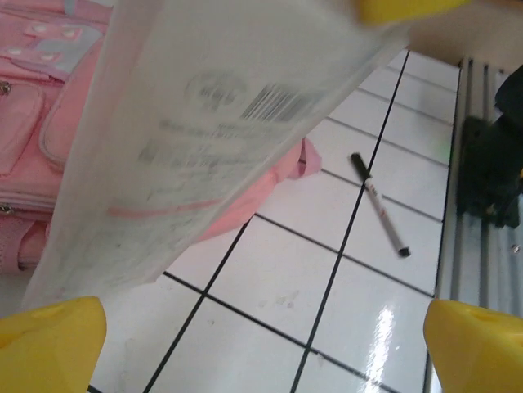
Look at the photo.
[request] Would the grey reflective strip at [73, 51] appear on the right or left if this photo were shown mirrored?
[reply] right
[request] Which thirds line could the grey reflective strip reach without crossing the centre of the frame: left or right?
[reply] left
